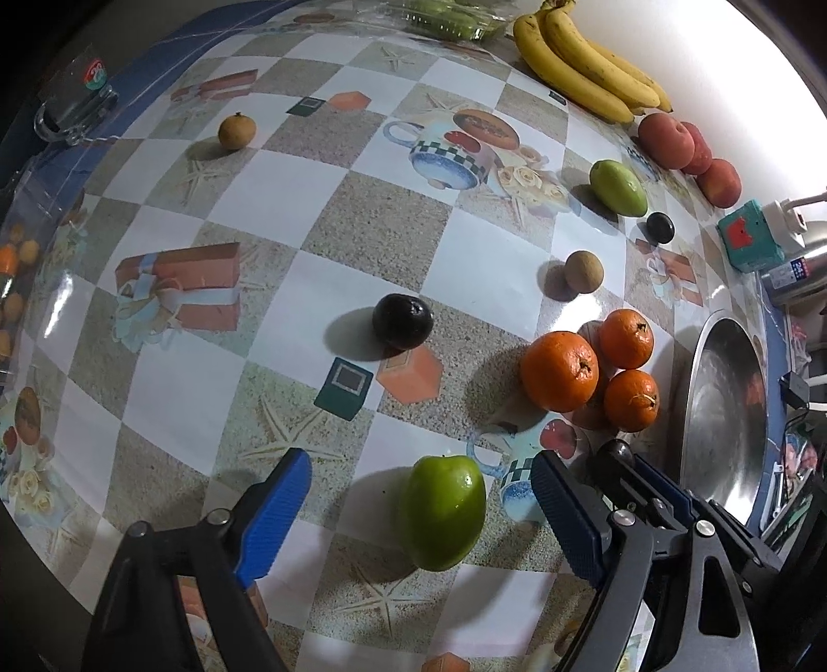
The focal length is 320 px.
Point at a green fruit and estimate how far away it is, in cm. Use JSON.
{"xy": [443, 493], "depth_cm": 11.3}
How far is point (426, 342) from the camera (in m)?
0.155
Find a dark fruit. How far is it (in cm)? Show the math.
Pixel: (403, 320)
Edge pixels: (372, 317), (432, 327)
Size in the image = sqrt((432 - 372)^2 + (327 - 317)^2) = 61 px
Physical size: about 2.7 cm
Distance from the camera = focal length * physical size / size in the image = 320 * 2.7 / 61 = 14.2 cm
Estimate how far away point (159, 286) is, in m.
0.130
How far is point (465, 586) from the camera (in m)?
0.140
